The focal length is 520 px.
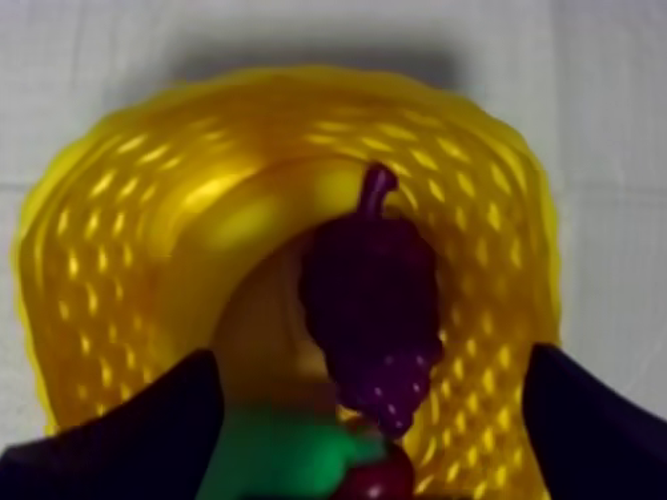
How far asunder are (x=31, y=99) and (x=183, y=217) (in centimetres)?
12.2

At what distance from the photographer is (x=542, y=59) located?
258mm

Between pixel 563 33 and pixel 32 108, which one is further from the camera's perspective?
pixel 563 33

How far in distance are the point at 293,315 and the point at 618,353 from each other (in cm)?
20.5

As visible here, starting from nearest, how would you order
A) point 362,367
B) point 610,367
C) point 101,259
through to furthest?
point 101,259 < point 362,367 < point 610,367

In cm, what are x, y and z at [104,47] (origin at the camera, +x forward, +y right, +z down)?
(22.9, -11.8, -10.1)

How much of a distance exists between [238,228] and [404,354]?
8.4 cm

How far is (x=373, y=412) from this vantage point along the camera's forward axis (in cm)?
21.0

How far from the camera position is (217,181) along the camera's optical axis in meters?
0.198

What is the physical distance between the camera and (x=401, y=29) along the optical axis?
24.7 centimetres

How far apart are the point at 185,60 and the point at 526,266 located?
0.184 metres

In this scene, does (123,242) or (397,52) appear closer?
(123,242)

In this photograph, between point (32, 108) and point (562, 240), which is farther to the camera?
point (562, 240)

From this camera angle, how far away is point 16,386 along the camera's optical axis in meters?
0.237

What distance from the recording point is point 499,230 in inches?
7.29

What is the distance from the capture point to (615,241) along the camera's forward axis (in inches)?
10.80

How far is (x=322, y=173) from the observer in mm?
206

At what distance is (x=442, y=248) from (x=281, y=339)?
7.9 centimetres

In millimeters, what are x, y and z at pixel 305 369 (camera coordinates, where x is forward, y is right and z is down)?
(222, -13, 52)

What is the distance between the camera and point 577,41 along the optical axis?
26.0cm

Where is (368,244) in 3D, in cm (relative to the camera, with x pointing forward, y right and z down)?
(20.5, 1.4, -0.2)

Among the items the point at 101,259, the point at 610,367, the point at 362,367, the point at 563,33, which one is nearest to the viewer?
the point at 101,259

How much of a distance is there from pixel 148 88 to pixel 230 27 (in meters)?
0.050
